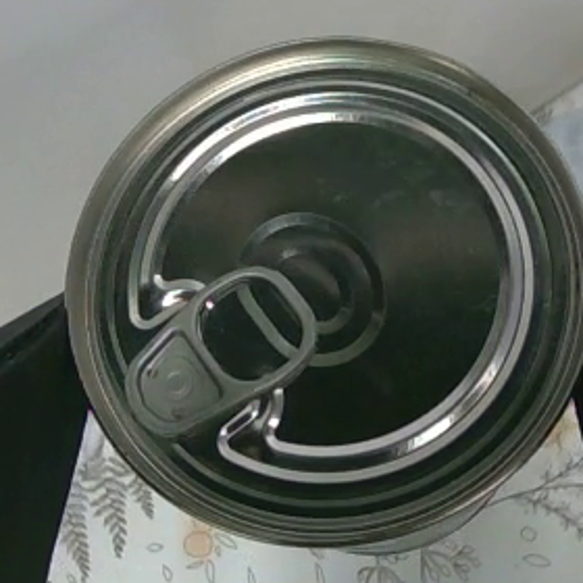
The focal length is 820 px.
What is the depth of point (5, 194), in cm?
20.5
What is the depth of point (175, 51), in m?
0.201
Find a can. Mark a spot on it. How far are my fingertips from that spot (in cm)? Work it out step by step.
Where the fingertips would meet: pixel (332, 301), depth ≈ 14.9 cm
Can: pixel (332, 284), depth ≈ 13.0 cm
Ahead = object depth − fingertip depth = 13.0 − 14.9 = -1.9 cm
Right of the fingertips ≈ 0.0 cm
Down from the fingertips ≈ -0.5 cm
Distance = √(ahead² + right² + down²) = √((-1.9)² + 0.0² + (-0.5)²) = 2.0 cm
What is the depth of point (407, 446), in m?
0.123
